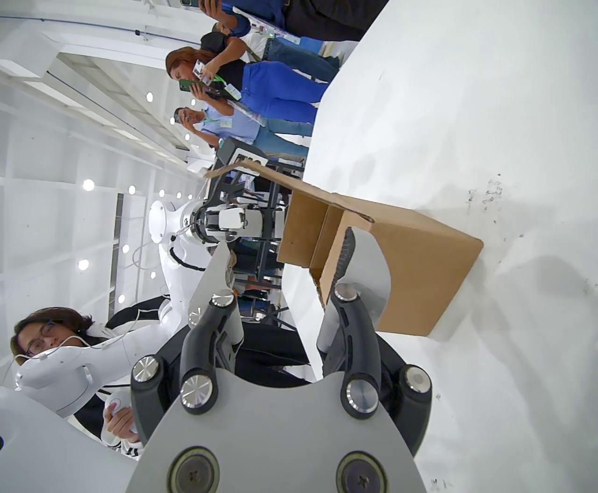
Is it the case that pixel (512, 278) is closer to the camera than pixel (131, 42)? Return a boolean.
true
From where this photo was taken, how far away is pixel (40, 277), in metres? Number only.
3.16
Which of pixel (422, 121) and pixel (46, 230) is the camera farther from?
pixel (46, 230)
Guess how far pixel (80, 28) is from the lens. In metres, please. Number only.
2.26
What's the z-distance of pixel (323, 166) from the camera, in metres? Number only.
0.56
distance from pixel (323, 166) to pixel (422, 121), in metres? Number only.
0.35
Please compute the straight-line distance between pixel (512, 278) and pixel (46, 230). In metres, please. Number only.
4.81
